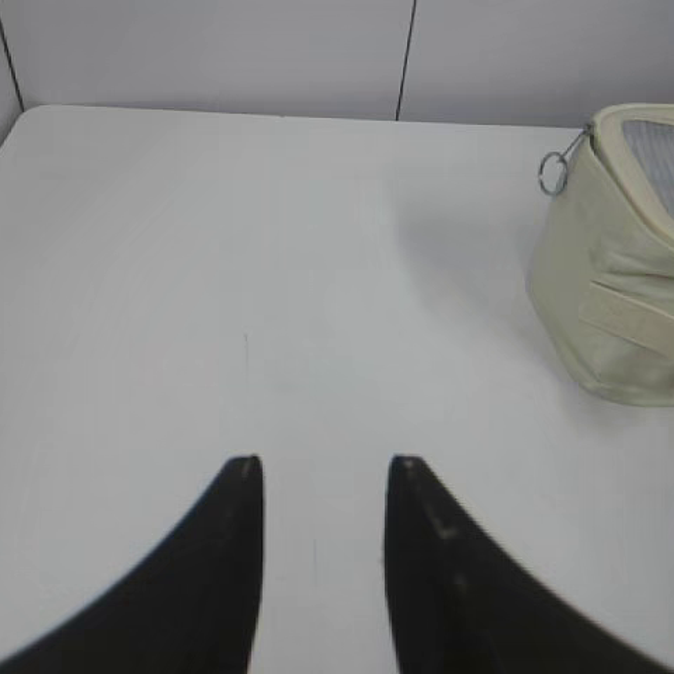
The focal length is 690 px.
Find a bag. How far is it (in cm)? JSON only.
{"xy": [643, 280], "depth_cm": 41.7}
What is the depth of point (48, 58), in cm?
68.5
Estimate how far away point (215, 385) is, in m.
0.47
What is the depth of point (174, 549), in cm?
8.6
